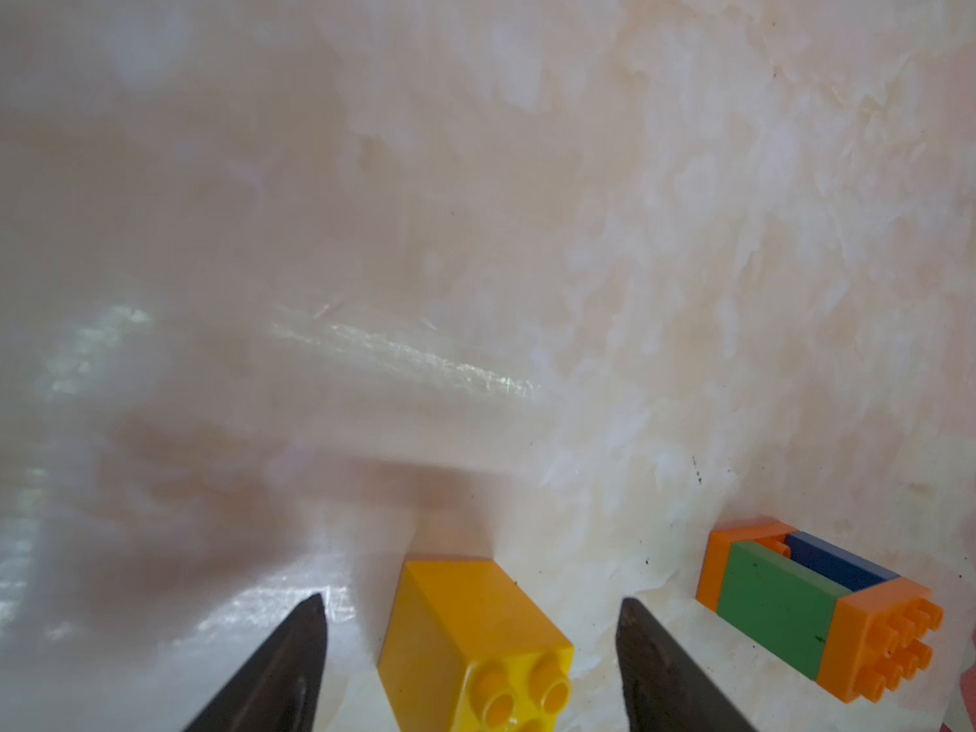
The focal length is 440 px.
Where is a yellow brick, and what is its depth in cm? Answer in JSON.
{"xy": [477, 655], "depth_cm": 9.8}
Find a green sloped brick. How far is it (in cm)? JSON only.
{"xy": [777, 603], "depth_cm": 17.4}
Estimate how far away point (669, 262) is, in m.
0.16
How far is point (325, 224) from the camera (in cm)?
10.0
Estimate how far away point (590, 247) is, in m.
0.14
